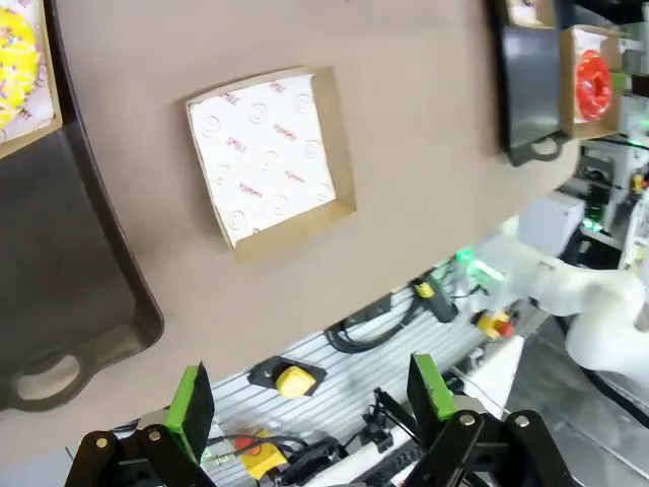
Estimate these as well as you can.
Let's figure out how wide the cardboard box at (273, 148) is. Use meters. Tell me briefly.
Just about 0.131 m.

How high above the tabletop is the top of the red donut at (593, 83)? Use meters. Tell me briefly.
It reaches 0.156 m.

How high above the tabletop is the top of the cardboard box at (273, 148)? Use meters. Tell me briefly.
Its top is 0.023 m up.

